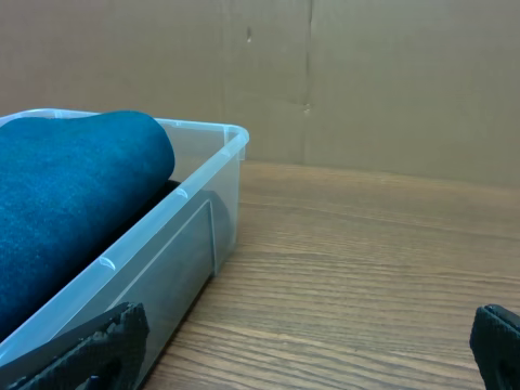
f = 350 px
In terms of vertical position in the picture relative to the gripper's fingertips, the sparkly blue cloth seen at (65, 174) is further up.
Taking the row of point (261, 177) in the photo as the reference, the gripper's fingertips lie below it.
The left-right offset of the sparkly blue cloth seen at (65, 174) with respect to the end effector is 17.7 cm left.
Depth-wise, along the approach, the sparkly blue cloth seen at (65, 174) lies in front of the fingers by 16.1 cm.
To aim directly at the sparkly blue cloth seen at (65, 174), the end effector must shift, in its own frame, down.
